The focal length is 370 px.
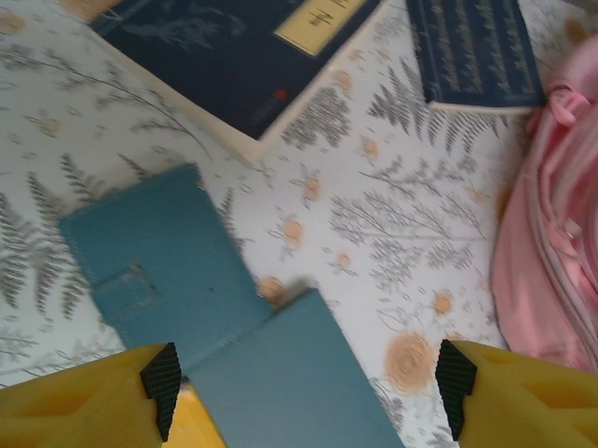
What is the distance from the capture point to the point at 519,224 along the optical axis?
30.1 centimetres

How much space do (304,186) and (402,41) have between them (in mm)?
173

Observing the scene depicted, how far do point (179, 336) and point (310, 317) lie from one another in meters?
0.08

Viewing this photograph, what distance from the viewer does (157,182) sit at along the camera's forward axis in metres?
0.21

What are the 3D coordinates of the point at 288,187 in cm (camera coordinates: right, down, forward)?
(-0.7, -2.5, 25.6)

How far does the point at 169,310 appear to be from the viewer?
0.644ft

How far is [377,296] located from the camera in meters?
0.26

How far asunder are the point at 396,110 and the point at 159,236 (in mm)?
214

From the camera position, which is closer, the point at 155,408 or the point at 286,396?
the point at 155,408

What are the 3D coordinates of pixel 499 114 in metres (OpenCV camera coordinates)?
(0.193, -0.106, 0.349)

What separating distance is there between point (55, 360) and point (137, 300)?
0.05 metres

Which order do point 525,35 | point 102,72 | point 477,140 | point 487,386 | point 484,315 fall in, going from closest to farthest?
1. point 487,386
2. point 102,72
3. point 484,315
4. point 477,140
5. point 525,35

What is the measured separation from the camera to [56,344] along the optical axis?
19.2cm

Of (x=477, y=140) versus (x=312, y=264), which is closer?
(x=312, y=264)

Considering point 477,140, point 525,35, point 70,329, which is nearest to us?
point 70,329

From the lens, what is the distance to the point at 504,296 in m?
0.29

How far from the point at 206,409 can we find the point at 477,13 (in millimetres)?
409

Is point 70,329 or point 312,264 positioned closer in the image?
point 70,329

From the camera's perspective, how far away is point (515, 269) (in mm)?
290

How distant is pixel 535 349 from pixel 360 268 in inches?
5.88

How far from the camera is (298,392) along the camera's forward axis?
216 millimetres

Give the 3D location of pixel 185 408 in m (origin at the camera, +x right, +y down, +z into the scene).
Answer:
(-0.061, 0.100, 0.197)

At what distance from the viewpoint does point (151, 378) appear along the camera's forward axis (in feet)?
0.26
